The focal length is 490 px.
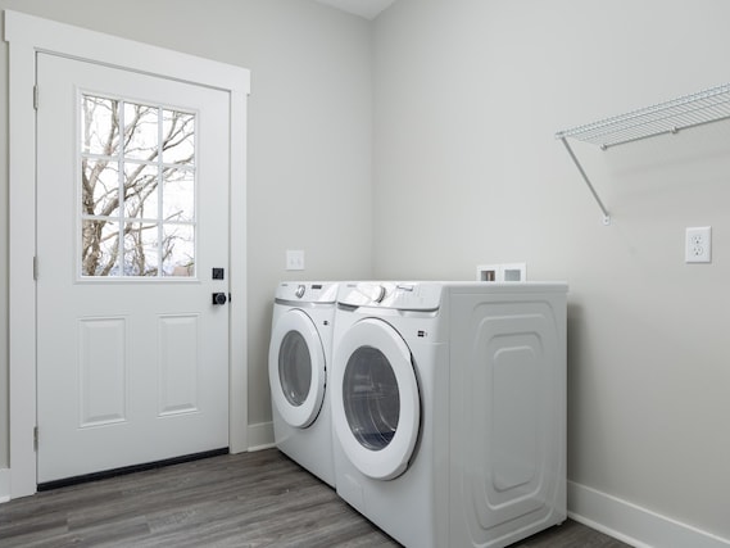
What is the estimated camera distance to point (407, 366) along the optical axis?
1541mm

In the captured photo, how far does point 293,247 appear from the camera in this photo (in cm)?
280

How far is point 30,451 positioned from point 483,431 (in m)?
1.87

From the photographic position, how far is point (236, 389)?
8.48 ft

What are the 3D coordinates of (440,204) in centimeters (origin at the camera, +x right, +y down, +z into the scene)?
(39, -36, 257)

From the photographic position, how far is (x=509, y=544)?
169 cm

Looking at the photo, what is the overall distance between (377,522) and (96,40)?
2.36m

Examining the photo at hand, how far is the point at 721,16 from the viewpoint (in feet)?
4.96

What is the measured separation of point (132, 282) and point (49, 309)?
0.35m

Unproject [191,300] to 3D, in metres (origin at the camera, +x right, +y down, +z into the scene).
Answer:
(-0.87, 0.13, 2.47)

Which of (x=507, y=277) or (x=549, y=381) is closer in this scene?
(x=549, y=381)

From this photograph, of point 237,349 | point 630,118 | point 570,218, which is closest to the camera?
point 630,118

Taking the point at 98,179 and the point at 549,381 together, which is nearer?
the point at 549,381

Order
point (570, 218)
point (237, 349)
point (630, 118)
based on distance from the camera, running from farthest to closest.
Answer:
point (237, 349)
point (570, 218)
point (630, 118)

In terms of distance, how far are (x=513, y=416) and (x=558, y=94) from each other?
1.27 meters

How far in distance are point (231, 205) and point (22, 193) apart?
903mm

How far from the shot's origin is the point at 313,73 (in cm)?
287

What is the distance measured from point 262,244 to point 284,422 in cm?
95

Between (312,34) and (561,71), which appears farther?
(312,34)

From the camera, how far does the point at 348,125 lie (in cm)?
302

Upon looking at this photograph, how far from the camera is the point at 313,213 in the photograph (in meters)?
2.88

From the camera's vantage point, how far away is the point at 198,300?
8.14ft

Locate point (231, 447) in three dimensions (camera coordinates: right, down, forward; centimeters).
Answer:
(-69, 90, 257)
